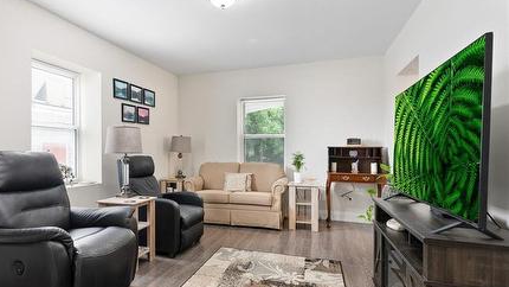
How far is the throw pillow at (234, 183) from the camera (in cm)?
444.5
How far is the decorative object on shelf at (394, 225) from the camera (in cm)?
195.4
